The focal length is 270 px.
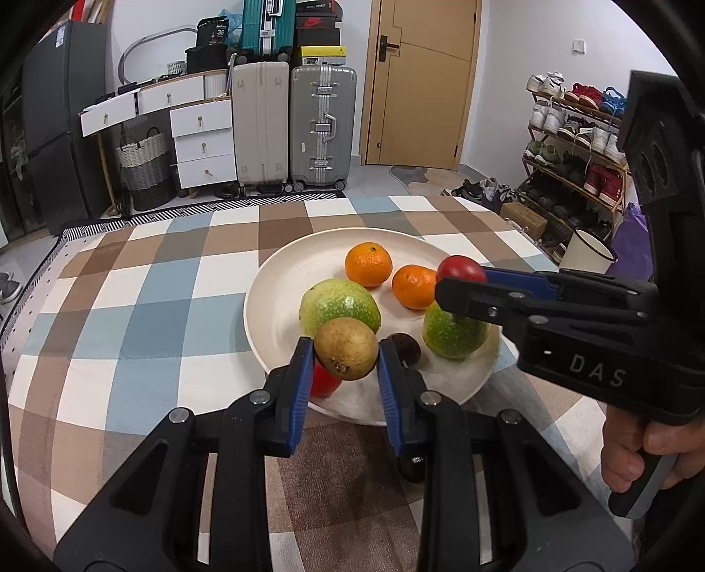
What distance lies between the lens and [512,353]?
7.60 inches

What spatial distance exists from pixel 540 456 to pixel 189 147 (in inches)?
63.21

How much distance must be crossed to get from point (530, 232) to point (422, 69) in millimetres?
1447

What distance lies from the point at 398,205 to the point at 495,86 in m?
2.11

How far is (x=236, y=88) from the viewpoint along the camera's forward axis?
3.397 feet

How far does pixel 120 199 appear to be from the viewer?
1.26 meters

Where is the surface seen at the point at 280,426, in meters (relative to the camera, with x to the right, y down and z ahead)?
(-0.019, 0.045, 0.070)

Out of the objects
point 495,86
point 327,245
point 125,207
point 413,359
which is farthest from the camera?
point 495,86

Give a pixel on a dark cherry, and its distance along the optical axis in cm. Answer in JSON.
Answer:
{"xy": [406, 349], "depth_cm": 16.8}

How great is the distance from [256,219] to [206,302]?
0.15 meters

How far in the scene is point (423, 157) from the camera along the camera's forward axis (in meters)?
2.07

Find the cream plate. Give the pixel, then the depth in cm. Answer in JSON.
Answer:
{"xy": [282, 282], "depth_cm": 22.6}

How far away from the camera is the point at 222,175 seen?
133.3 cm

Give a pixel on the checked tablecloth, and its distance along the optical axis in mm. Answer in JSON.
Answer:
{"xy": [132, 299], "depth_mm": 206}

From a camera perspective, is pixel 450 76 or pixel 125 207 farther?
pixel 450 76

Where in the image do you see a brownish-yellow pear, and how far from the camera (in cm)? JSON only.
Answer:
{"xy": [347, 349], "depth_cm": 10.7}

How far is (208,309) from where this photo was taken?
8.29 inches

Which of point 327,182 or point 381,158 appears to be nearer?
point 327,182

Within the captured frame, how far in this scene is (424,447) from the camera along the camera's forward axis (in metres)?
0.07

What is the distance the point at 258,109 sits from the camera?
3.762ft

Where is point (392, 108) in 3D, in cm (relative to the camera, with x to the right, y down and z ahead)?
(35.7, -125.7, 173.5)
